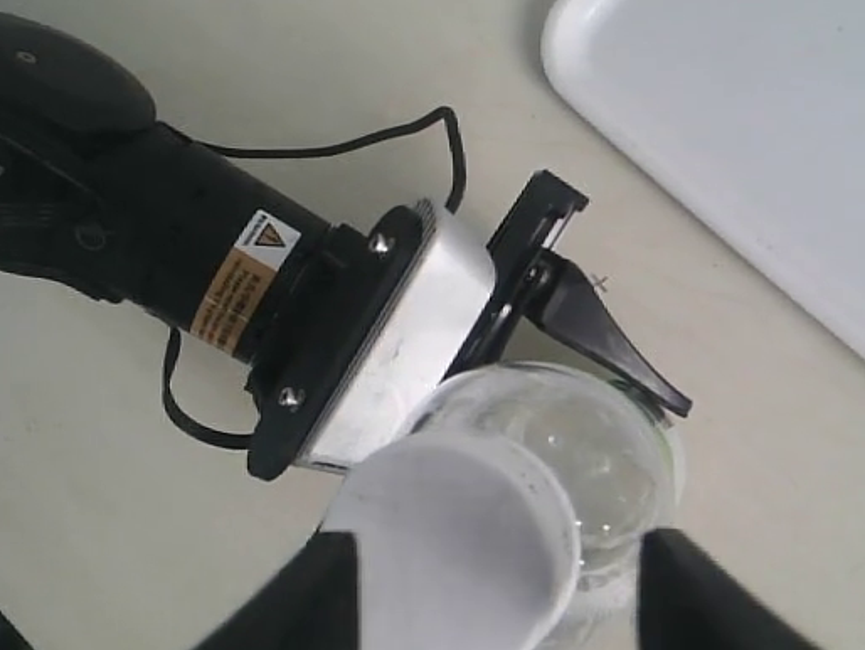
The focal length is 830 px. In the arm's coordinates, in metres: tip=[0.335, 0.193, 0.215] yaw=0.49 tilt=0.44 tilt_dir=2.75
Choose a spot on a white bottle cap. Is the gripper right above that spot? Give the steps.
White bottle cap: at (460, 563)
Going straight down, the gripper lands at: (508, 590)
Offset right in the image: about -0.007 m
Offset up in the image: about 0.004 m
Image right, in the arm's axes = (cos(yaw), sin(yaw)) = (cos(0.49), sin(0.49)) = (0.882, 0.471)
Image up, in the arm's axes = (-sin(yaw), cos(yaw)) = (-0.471, 0.882)
Move = offset right * image right + offset up * image up = -0.007 * (0.882, 0.471) + 0.004 * (-0.471, 0.882) = (-0.008, 0.000) m
Target = tip + move = (0.335, 0.193) + (-0.008, 0.000) = (0.327, 0.193) m
Distance to move = sqrt((-0.008)^2 + 0.000^2) = 0.008 m
Lined up (within 0.02 m)? 0.008 < 0.02, so yes
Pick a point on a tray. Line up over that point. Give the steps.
Tray: at (833, 175)
Going straight down, the gripper lands at: (508, 590)
Offset right in the image: about 0.069 m
Offset up in the image: about 0.106 m
Image right, in the arm's axes = (cos(yaw), sin(yaw)) = (cos(0.49), sin(0.49)) = (0.882, 0.471)
Image up, in the arm's axes = (-sin(yaw), cos(yaw)) = (-0.471, 0.882)
Move = offset right * image right + offset up * image up = 0.069 * (0.882, 0.471) + 0.106 * (-0.471, 0.882) = (0.011, 0.126) m
Target = tip + move = (0.335, 0.193) + (0.011, 0.126) = (0.346, 0.319) m
Distance to move = sqrt(0.011^2 + 0.126^2) = 0.126 m
Lined up before moving (within 0.02 m)? 0.126 >= 0.02, so no
